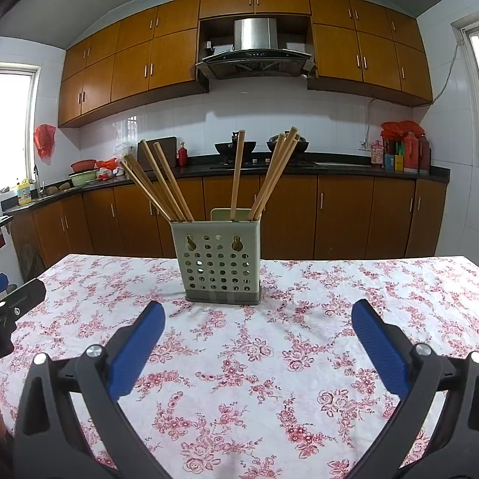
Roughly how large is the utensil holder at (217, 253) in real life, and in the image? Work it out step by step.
Physical size ≈ 15.5 cm
Edge pixels: (214, 208), (216, 302)
Apparent size = √((216 - 214)² + (302 - 208)²) = 94 px
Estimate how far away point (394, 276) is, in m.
0.419
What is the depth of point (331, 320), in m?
0.316
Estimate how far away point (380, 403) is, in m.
0.171
